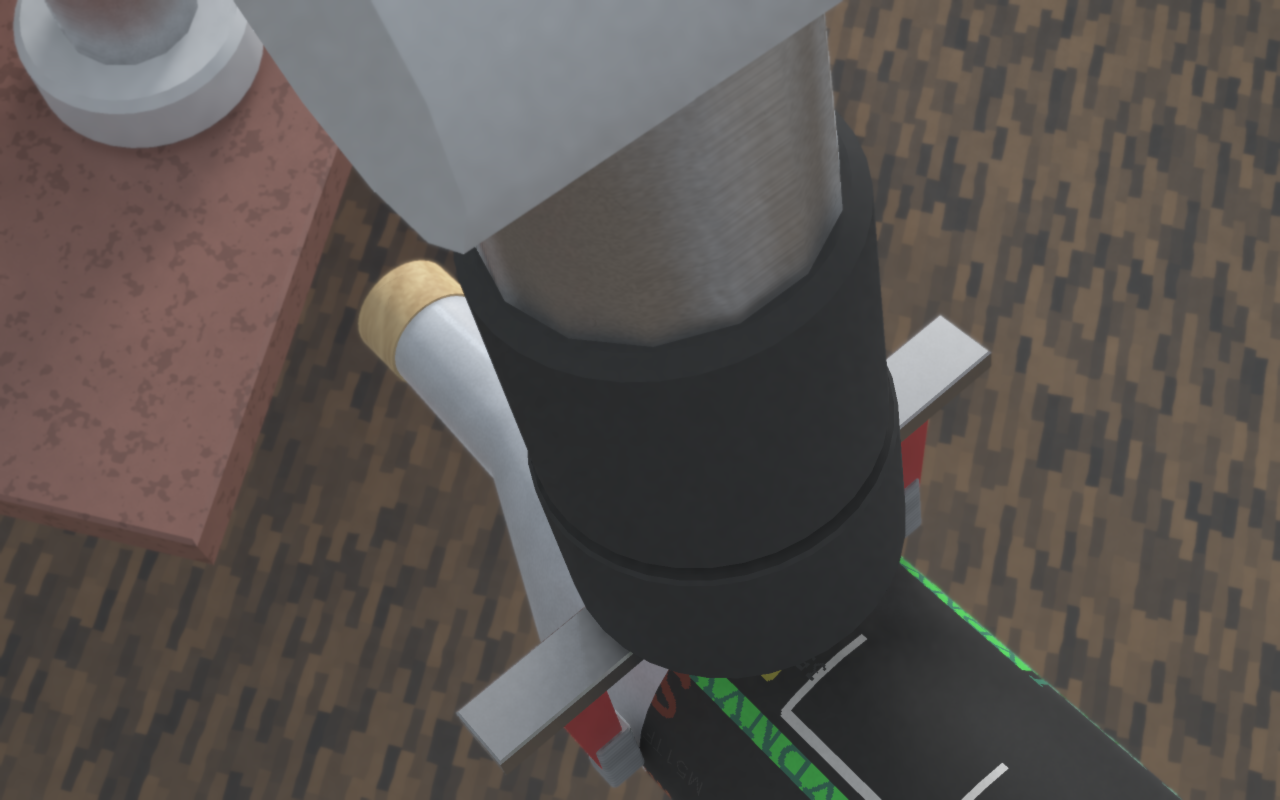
(1) Distance between pixel (x=638, y=139) and pixel (x=472, y=758) please
(Unit: m)
Solution: 1.14
(2) How far away does pixel (x=792, y=189) sit from the point where this was shot, in m?
Solution: 0.23
(3) What's the camera's distance to pixel (x=278, y=482), in m?
Solution: 1.38
(4) Find the distance between pixel (x=638, y=139) and the camera. (Unit: m)
Solution: 0.20
